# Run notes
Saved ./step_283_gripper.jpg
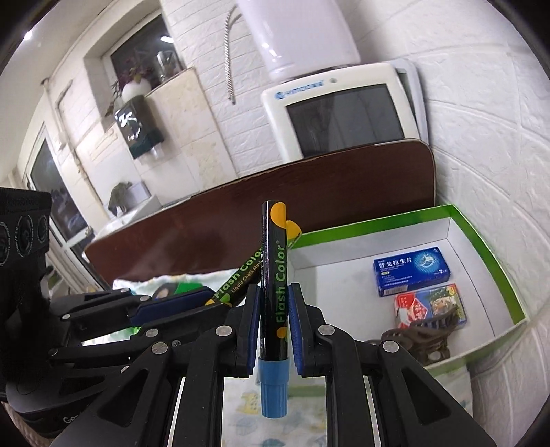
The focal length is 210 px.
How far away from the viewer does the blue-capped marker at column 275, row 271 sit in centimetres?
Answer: 11.8 cm.
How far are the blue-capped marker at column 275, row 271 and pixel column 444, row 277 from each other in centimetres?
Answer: It comes to 24.5 cm.
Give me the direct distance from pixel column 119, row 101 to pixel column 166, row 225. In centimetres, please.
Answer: approx 87.8 cm
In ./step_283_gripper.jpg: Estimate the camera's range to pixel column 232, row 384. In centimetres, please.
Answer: 21.6 cm.
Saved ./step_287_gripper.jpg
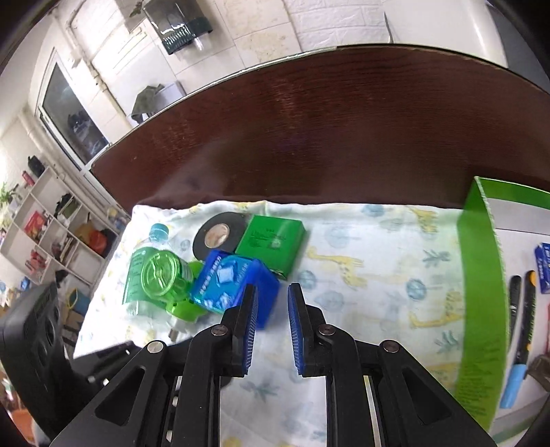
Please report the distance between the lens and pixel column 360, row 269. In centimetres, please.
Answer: The depth is 18.3 cm.
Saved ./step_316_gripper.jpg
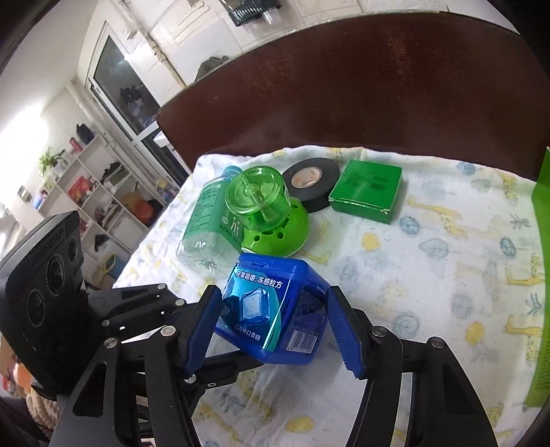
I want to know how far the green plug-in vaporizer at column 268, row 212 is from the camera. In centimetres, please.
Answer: 14.3 cm or so.
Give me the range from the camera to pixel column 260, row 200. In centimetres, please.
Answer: It's roughly 13.9 cm from the lens.
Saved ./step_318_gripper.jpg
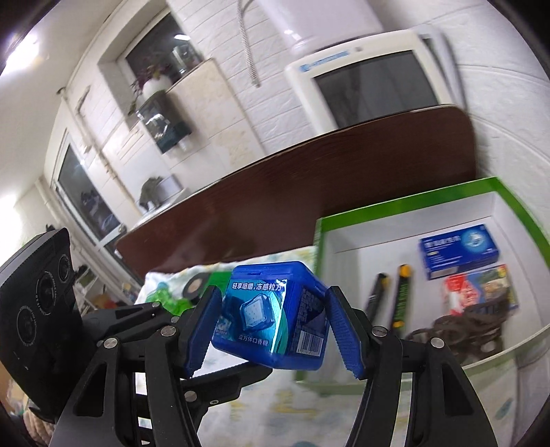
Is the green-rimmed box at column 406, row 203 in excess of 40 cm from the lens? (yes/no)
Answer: no
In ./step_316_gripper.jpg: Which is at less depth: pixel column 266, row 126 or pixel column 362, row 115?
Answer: It looks like pixel column 362, row 115 is nearer.
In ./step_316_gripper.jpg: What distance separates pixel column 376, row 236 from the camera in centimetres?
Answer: The depth is 16.6 cm.
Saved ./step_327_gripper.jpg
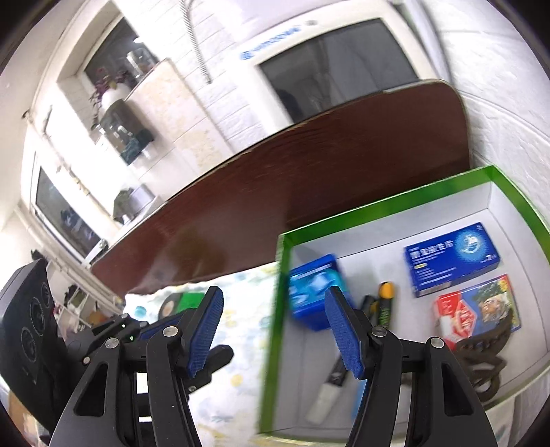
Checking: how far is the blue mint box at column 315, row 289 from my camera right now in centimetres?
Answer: The camera is 18.4 cm from the blue mint box at column 315, row 289.
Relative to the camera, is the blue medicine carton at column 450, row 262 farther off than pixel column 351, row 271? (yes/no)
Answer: no
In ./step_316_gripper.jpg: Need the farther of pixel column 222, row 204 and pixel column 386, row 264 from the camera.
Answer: Pixel column 222, row 204 sits farther back.
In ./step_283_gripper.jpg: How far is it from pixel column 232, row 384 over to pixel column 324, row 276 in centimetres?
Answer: Just about 20.2 cm.
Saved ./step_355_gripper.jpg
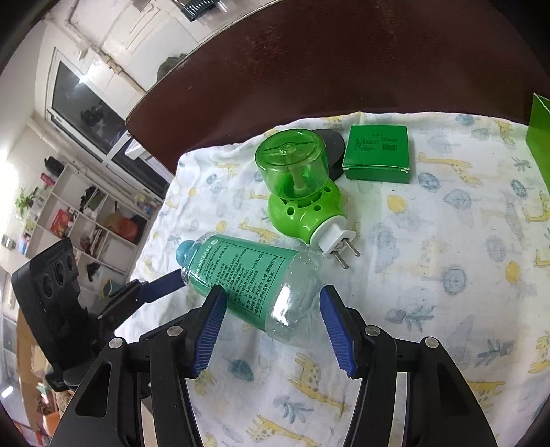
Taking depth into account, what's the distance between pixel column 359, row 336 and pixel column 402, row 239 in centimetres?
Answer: I'd say 9.7 cm.
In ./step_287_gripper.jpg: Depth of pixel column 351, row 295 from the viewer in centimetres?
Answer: Estimated at 17.3 cm.
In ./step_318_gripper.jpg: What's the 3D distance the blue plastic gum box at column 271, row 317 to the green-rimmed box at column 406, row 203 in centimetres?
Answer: ~22.7 cm
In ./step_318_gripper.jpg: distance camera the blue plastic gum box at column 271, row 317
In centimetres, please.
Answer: Estimated at 9.6 cm.
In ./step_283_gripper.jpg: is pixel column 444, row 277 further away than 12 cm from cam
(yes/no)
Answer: yes
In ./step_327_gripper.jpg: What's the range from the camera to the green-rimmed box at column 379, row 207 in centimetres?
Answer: It's about 19.7 cm away.
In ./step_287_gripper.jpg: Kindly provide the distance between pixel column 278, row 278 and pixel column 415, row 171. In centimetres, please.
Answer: Best guess: 16.5 cm.
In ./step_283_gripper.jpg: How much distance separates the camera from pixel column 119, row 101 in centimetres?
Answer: Around 64.6 cm.
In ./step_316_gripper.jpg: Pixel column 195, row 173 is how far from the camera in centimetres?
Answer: About 40.2 cm from the camera.
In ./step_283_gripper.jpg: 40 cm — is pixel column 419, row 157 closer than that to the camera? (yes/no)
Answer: yes
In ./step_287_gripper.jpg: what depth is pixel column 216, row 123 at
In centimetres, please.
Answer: The depth is 17.3 cm.
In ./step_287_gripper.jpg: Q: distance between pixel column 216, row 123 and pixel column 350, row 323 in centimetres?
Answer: Approximately 21.4 cm.
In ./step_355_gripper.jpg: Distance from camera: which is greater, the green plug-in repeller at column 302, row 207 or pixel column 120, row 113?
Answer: Pixel column 120, row 113, by depth.
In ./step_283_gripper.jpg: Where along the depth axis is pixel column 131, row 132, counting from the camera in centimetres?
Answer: Roughly 64.0 cm.
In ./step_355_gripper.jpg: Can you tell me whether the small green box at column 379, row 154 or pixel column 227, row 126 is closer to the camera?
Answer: The small green box at column 379, row 154 sits closer.
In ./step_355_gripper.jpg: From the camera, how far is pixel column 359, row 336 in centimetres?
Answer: Approximately 7.0 cm.
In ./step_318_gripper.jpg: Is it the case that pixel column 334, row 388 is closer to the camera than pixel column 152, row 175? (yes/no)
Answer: yes
